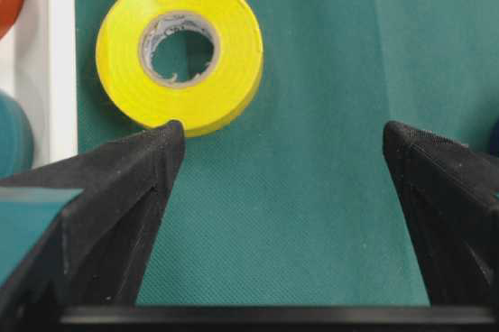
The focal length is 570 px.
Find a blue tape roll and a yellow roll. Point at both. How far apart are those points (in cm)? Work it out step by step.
Blue tape roll: pixel (7, 128), depth ≈ 24.3 cm
Yellow roll: pixel (170, 3), depth ≈ 26.0 cm
Gap across the image ≈ 8.7 cm
Depth gap = 26.0 − 24.3 = 1.7 cm
Distance = √(gap across the image² + depth gap²) = √(8.7² + 1.7²) = 8.9 cm
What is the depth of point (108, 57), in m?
0.255
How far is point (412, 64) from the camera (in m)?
0.271
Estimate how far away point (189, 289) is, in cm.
24.7
